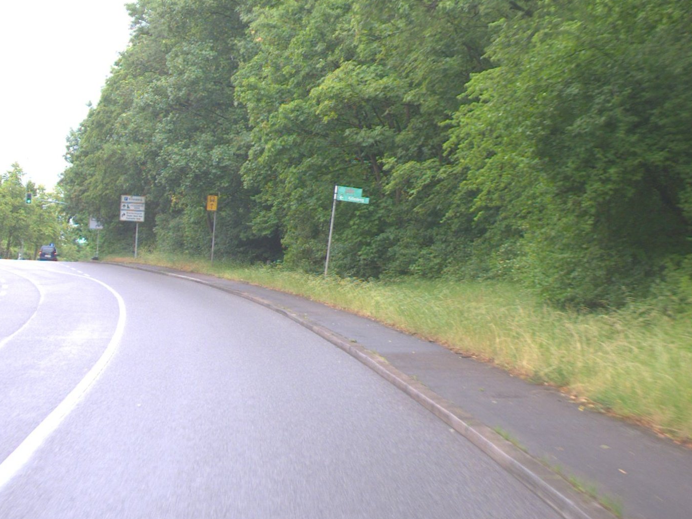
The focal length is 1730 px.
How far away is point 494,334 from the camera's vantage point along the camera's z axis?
22039mm

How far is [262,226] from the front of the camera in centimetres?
7277

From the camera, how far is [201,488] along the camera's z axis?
1070cm

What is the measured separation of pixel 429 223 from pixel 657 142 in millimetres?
22853

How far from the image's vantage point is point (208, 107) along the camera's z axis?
2886 inches

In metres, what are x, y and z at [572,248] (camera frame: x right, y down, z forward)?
(3.82, -0.19, 29.26)

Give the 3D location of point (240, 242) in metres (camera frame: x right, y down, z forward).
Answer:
(-4.57, -0.73, 74.41)

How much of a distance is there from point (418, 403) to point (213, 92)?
5577cm

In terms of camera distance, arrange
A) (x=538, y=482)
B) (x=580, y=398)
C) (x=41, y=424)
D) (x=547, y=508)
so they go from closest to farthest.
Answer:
1. (x=547, y=508)
2. (x=538, y=482)
3. (x=41, y=424)
4. (x=580, y=398)

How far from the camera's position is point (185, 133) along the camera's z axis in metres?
72.2

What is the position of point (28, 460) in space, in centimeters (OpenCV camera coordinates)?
(-220, 139, 1196)

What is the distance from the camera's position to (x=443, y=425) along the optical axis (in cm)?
1450

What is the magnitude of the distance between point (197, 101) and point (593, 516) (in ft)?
217

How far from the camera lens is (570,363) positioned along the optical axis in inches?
701

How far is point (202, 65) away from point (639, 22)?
156ft

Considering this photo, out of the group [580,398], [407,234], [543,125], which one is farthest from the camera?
[407,234]

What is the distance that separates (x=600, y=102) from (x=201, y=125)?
51077 millimetres

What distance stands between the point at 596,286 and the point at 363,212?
73.1 ft

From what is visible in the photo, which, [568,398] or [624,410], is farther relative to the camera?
[568,398]

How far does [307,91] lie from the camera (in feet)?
163

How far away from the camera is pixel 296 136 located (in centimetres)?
5258

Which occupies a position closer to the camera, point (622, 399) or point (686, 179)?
point (622, 399)

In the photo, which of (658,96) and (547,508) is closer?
(547,508)
